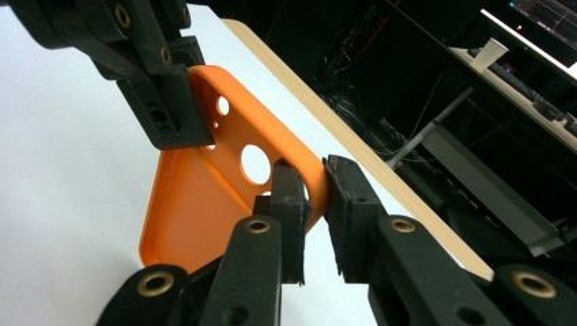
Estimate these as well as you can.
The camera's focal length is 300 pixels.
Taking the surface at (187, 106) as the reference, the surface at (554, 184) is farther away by 136 centimeters.
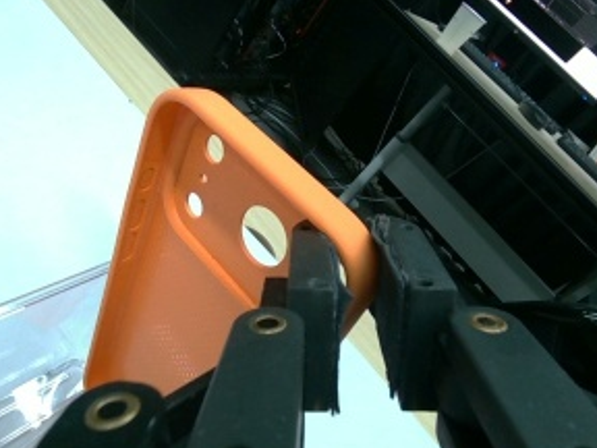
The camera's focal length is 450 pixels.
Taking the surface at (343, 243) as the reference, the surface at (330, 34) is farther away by 168 centimeters.
